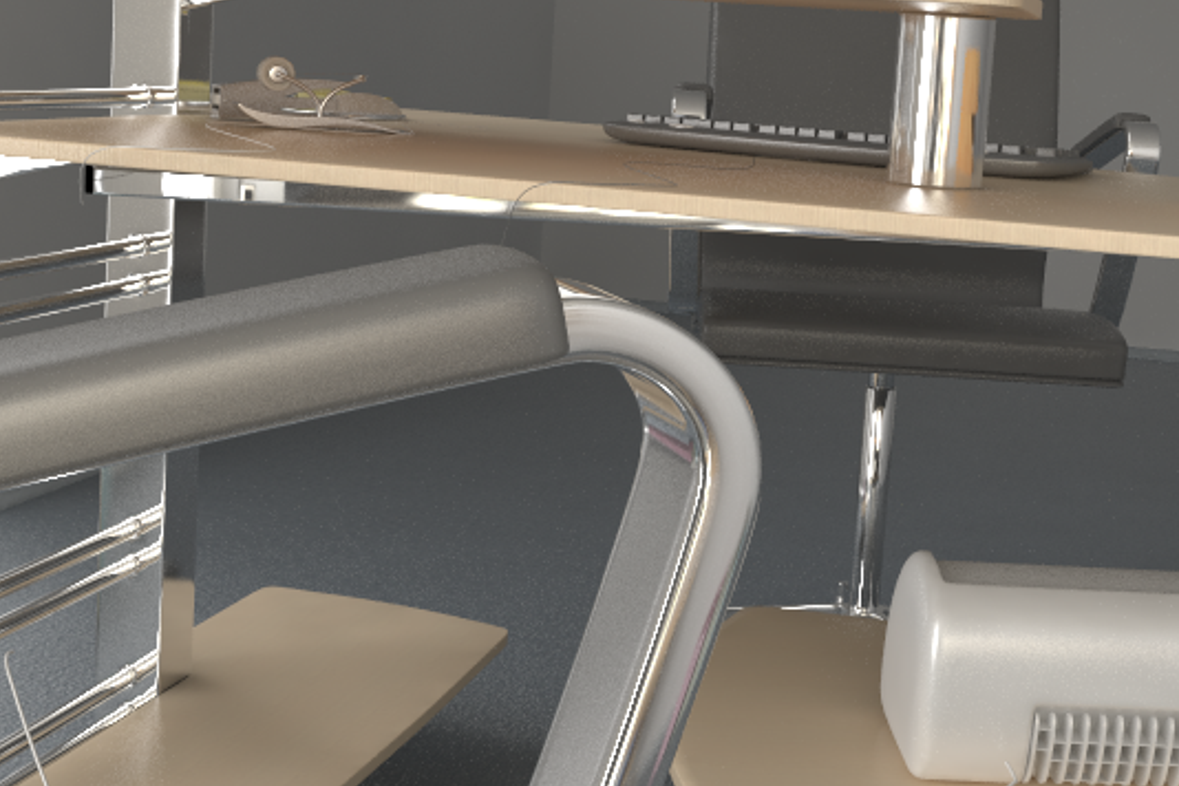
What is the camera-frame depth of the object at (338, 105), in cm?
209.4
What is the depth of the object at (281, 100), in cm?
189.9
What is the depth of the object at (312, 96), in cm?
181.1
